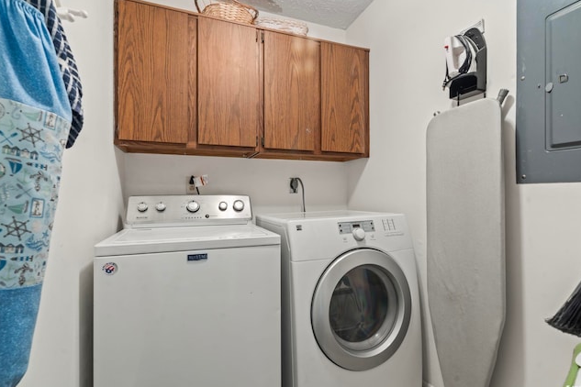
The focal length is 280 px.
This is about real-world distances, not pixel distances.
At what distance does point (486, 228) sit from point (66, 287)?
58.8 inches

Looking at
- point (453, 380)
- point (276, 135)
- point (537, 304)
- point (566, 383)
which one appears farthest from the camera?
point (276, 135)

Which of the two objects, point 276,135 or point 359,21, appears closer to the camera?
point 276,135

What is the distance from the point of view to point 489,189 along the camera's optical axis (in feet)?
3.51

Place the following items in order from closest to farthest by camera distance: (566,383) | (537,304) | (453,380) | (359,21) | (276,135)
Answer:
(566,383) → (537,304) → (453,380) → (276,135) → (359,21)

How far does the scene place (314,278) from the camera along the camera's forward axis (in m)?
1.25

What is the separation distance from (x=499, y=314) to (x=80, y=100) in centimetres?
147

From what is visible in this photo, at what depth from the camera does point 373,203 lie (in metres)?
1.93

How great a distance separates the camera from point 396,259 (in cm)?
142

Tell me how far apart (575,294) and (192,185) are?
1821 millimetres

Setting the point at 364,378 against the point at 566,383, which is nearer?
the point at 566,383

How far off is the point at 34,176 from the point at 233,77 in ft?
4.47

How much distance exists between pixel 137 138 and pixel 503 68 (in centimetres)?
172

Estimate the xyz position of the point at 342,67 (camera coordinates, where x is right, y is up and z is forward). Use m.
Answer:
(0.36, 0.87, 1.89)

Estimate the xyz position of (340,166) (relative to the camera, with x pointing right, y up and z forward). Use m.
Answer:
(0.42, 0.22, 2.26)

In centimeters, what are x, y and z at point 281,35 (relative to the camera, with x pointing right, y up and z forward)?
(-6, 100, 173)

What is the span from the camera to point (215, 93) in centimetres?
159

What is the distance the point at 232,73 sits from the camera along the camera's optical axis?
1619 mm

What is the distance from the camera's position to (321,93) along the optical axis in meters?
1.83

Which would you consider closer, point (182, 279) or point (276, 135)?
point (182, 279)

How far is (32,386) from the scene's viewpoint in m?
0.65

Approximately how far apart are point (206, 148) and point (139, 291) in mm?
864

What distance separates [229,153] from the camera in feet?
5.92
